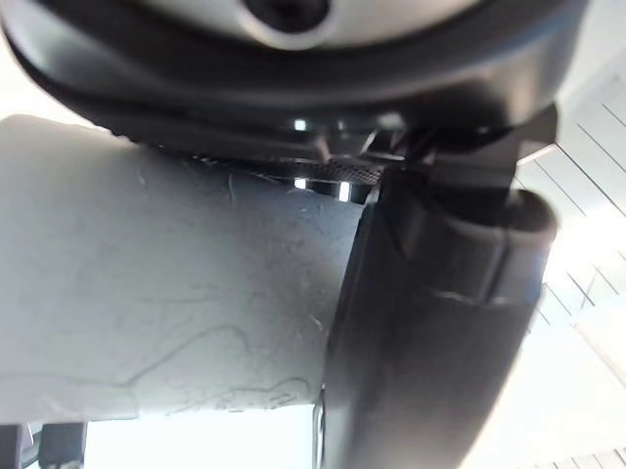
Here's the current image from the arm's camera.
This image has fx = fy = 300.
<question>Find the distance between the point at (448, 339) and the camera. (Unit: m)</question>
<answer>0.056 m</answer>
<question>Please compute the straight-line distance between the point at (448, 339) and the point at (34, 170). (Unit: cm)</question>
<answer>10.6 cm</answer>
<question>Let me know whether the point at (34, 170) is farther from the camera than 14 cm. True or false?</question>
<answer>false</answer>
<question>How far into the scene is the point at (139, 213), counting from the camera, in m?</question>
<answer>0.083 m</answer>
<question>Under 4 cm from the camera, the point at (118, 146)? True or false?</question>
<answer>false</answer>
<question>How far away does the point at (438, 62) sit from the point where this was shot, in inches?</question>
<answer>1.7 in</answer>
